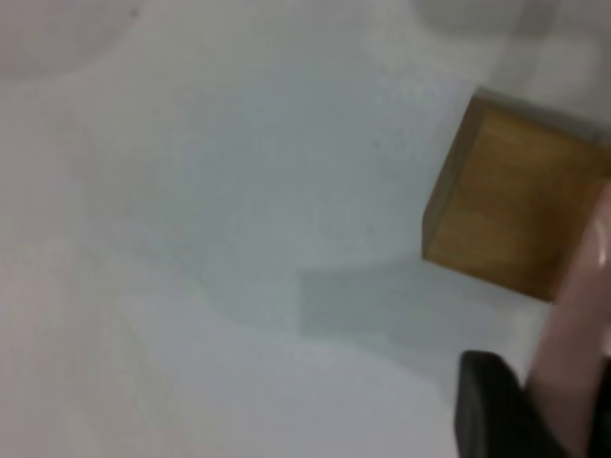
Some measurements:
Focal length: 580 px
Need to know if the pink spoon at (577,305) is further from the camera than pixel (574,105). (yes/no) No
